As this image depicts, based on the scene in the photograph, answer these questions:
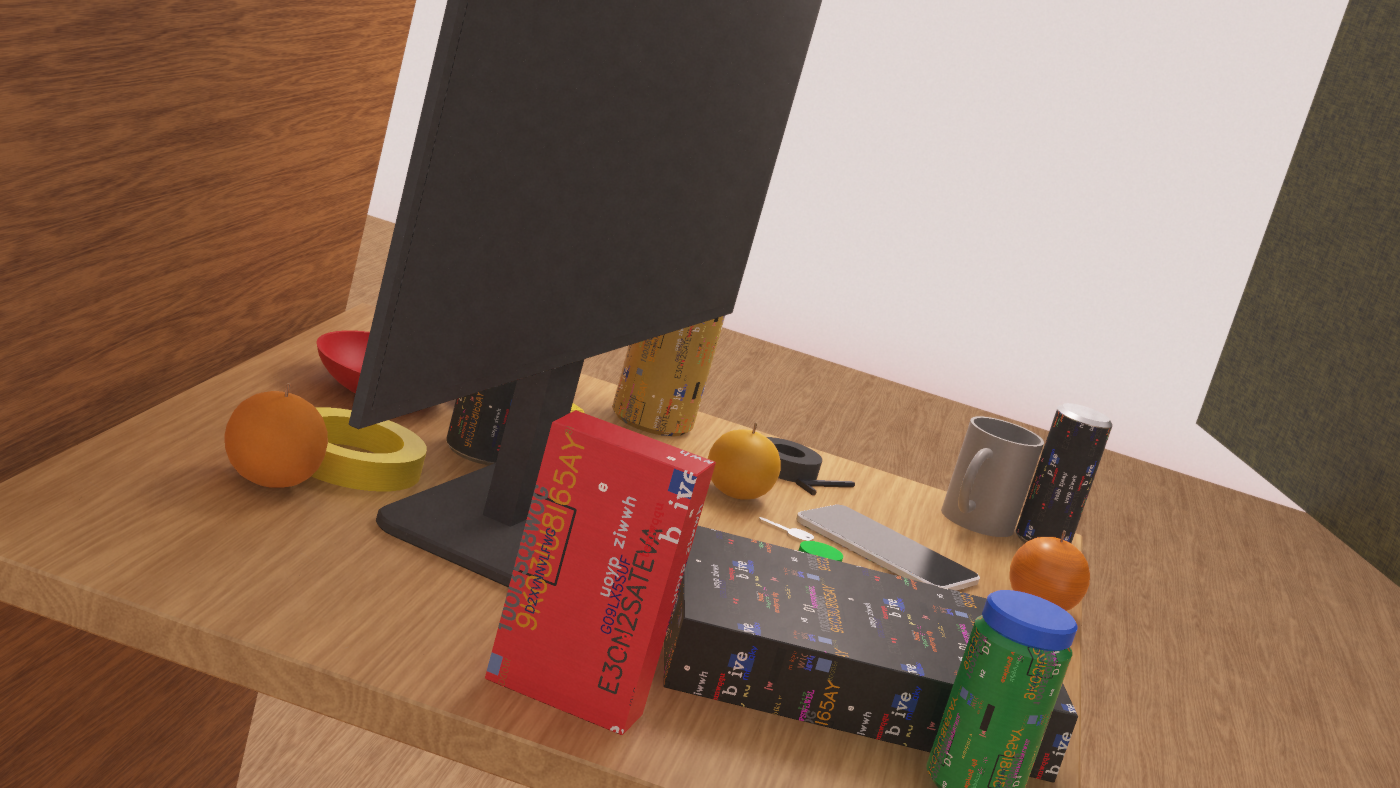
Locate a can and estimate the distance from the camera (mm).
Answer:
(1064, 473), 1776 mm

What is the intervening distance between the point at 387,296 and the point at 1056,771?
558 mm

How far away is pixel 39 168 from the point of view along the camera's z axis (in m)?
1.272

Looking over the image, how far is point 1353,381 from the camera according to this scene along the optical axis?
5899 millimetres

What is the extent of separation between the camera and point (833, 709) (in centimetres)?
129.7

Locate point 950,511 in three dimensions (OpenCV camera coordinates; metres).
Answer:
(0.236, 0.111, 1.812)

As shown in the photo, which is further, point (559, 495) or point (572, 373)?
point (572, 373)

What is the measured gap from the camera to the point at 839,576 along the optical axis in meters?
1.432

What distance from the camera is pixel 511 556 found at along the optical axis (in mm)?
1410

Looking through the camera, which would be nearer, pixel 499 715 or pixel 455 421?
pixel 499 715

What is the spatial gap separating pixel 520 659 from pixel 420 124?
0.343 m

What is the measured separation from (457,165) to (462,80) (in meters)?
0.056

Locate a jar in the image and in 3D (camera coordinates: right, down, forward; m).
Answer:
[1003,693], at (0.192, 0.190, 1.219)

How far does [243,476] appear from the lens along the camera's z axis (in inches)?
56.04

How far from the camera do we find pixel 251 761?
2.882 metres

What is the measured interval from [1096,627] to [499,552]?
3262 millimetres

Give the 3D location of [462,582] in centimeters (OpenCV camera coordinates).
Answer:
(-16.9, 13.4, 136.7)

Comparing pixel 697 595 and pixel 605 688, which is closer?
pixel 605 688

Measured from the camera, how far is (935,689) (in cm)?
129.4
